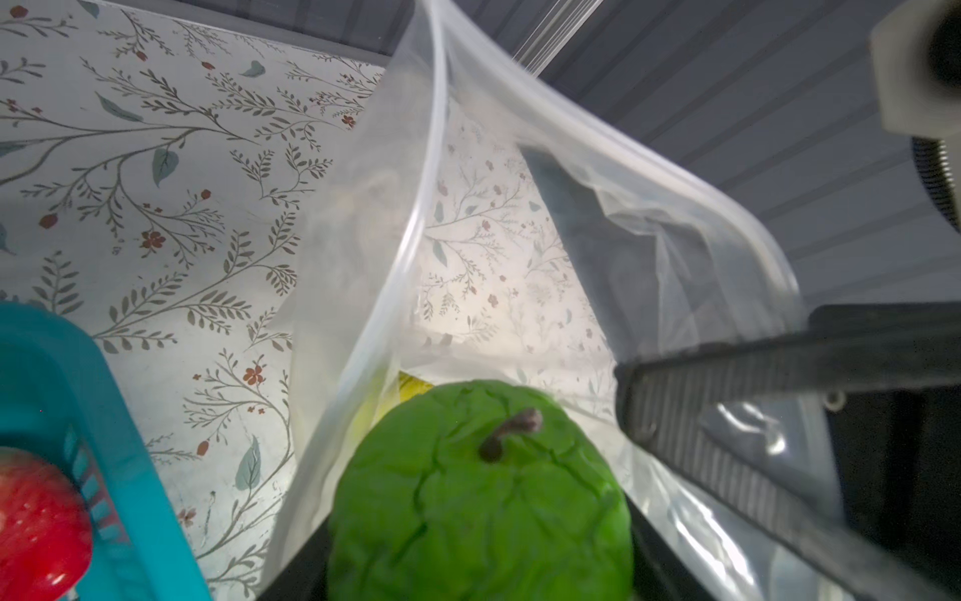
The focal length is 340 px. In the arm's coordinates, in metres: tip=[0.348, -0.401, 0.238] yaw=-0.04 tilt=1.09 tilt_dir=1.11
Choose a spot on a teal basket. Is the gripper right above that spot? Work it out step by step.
Teal basket: at (111, 464)
Going straight down, the gripper lands at: (296, 493)
Offset right in the picture ≈ -0.091 m
Offset up in the picture ≈ 0.011 m
Picture right, in the arm's axes = (cos(yaw), sin(yaw)) = (cos(-0.04), sin(-0.04)) = (0.999, -0.040)
Picture up, in the arm's axes = (-sin(yaw), cos(yaw)) = (0.040, 0.999)
Move = offset right · picture right + offset up · picture up = -0.091 · (0.999, -0.040) + 0.011 · (0.040, 0.999) = (-0.090, 0.015) m
New position = tip + move = (0.348, -0.401) + (-0.090, 0.015) = (0.258, -0.386) m
Distance to move = √((-0.090)² + 0.015²) = 0.091 m
Lined up (within 0.02 m)? 0.091 ≥ 0.02, so no
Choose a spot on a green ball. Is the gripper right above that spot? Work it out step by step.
Green ball: at (448, 527)
Going straight down, the gripper lands at: (296, 493)
Offset right in the picture ≈ -0.027 m (measured in the arm's xy plane; from this camera angle, the point appears right of the landing spot)
Offset up in the picture ≈ -0.004 m
Picture right, in the arm's axes = (cos(yaw), sin(yaw)) = (cos(-0.04), sin(-0.04)) = (0.999, -0.040)
Picture up, in the arm's axes = (-sin(yaw), cos(yaw)) = (0.040, 0.999)
Move = offset right · picture right + offset up · picture up = -0.027 · (0.999, -0.040) + (-0.004) · (0.040, 0.999) = (-0.027, -0.003) m
New position = tip + move = (0.348, -0.401) + (-0.027, -0.003) = (0.321, -0.404) m
Distance to move = √((-0.027)² + (-0.003)²) = 0.027 m
Lined up (within 0.02 m)? 0.027 ≥ 0.02, so no
